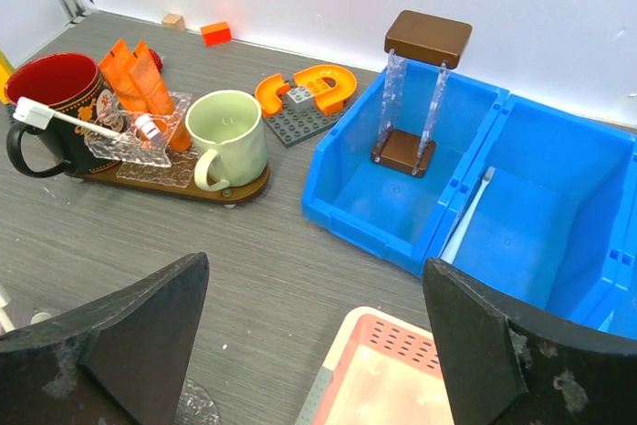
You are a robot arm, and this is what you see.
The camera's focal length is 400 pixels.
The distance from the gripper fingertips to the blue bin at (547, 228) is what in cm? 45.0 cm
